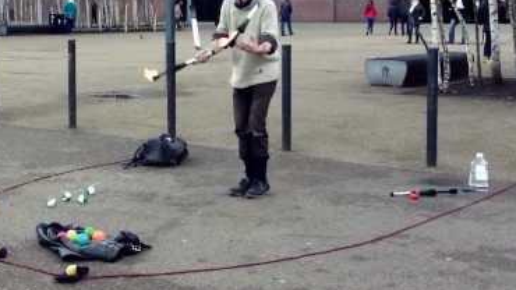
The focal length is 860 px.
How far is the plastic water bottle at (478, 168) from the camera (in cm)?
700.8
